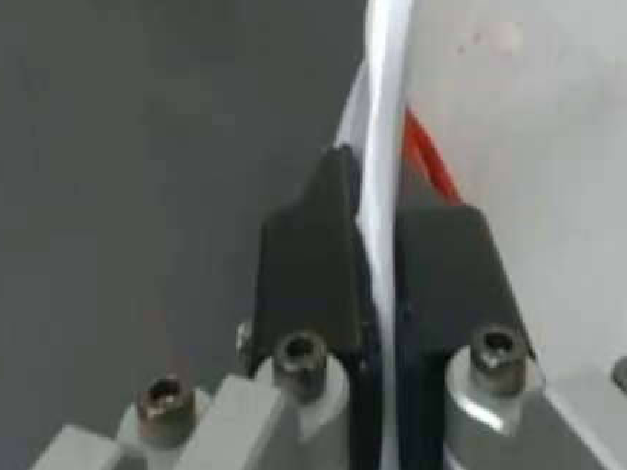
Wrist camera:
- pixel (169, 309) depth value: 468 mm
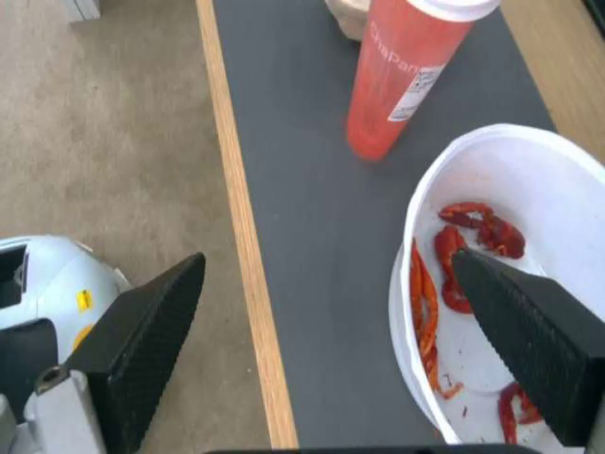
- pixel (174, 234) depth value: 1120 mm
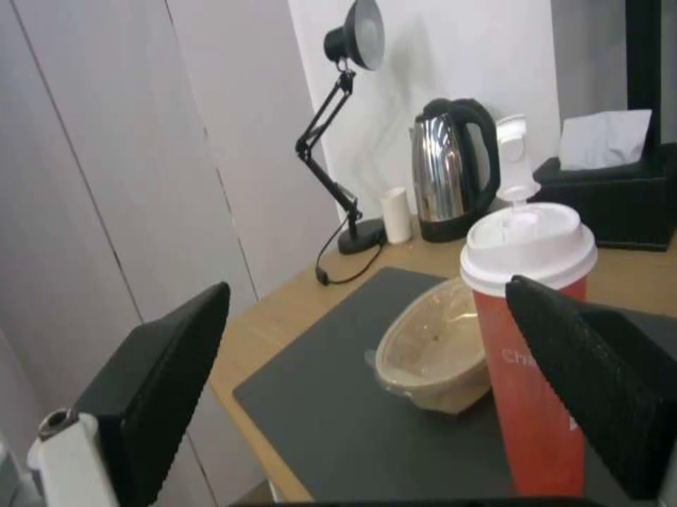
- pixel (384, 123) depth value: 1064 mm
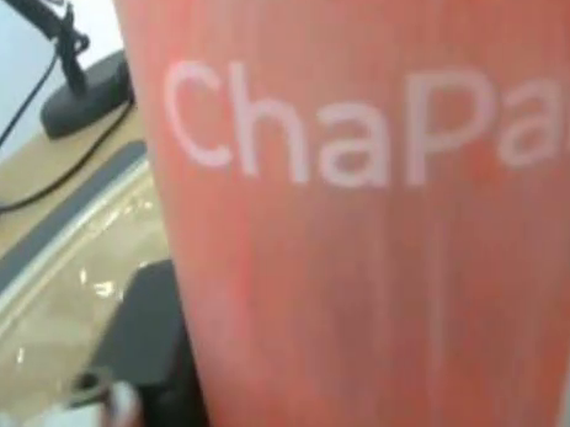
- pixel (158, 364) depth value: 93 mm
